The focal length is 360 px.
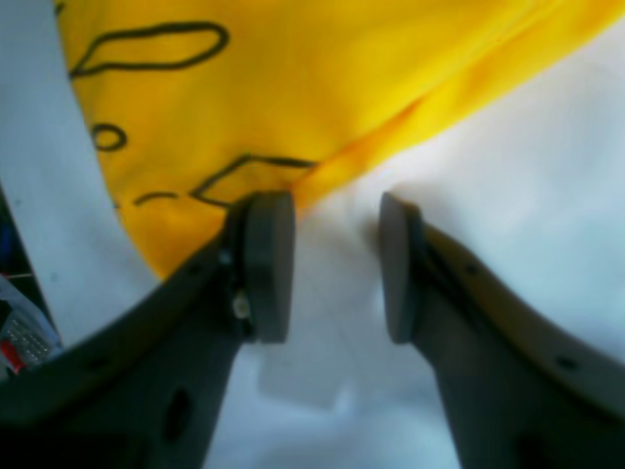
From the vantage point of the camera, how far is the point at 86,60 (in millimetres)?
158

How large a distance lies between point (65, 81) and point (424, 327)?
0.202 meters

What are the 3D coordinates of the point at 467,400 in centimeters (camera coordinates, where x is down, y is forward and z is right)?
(3.5, 7.2, 3.2)

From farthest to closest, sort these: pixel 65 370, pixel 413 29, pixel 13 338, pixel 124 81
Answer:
pixel 13 338
pixel 124 81
pixel 413 29
pixel 65 370

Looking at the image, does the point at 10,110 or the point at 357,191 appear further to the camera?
the point at 10,110

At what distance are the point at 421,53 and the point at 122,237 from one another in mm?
141

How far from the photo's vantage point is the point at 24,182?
18.9 centimetres

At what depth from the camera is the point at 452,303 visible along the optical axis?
0.241ft

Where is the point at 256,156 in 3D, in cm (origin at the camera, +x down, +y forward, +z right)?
(-2.9, 13.4, -2.0)

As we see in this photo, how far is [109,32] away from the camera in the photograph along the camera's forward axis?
0.151 meters

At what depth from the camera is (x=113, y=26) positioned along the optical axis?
150 millimetres

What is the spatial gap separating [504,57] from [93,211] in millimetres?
178

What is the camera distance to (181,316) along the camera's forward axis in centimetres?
6.8

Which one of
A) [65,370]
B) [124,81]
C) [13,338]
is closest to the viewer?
[65,370]

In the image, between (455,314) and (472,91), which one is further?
(472,91)

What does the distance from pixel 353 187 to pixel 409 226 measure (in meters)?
0.044

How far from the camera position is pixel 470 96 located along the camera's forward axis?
0.364 feet

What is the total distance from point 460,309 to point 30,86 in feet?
0.758

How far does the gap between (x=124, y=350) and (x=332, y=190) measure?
86 millimetres

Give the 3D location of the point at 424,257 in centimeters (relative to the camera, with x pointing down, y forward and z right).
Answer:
(0.5, 8.3, 2.7)

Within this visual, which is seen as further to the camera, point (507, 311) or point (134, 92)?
point (134, 92)

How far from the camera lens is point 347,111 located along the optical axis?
11.9 cm

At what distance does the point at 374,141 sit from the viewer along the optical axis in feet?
0.398
